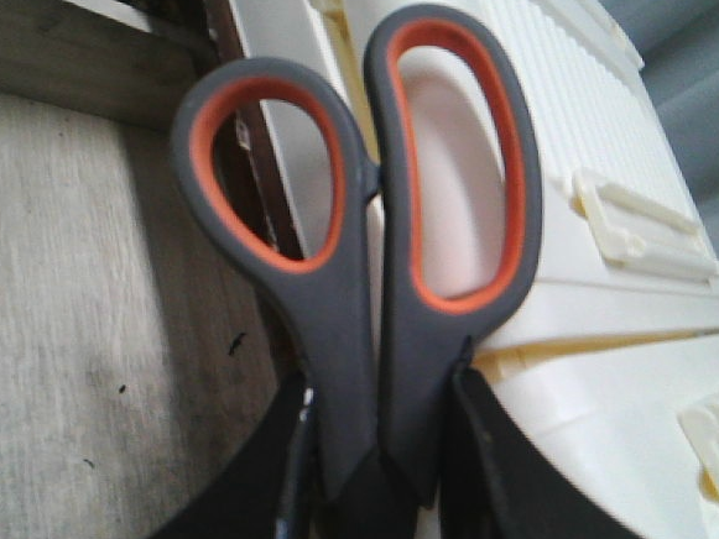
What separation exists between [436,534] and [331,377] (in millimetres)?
40

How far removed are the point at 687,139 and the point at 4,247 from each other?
0.596m

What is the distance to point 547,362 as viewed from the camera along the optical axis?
0.131 metres

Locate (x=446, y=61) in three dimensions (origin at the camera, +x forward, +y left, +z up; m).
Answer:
(0.140, -0.020, 0.049)

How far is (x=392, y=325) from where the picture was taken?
0.360 ft

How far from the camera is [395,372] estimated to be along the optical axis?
0.106 metres

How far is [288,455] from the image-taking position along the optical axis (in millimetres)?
87

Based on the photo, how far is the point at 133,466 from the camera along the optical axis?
0.189 m

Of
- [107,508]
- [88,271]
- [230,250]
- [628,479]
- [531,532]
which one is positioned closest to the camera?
[531,532]

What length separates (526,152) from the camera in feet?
0.413

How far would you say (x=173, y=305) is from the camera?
0.223 m

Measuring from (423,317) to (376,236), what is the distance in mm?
25

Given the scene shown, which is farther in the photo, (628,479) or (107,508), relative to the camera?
(107,508)

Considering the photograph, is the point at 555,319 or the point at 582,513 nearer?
the point at 582,513

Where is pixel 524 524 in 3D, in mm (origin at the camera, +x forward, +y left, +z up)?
(68, -18, -28)

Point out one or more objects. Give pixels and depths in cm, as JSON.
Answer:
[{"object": "white plastic box", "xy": [590, 216], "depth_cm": 17.8}, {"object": "scissors", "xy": [344, 280], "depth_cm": 10.8}]

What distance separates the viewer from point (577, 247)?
0.163 m

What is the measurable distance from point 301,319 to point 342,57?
0.230 ft
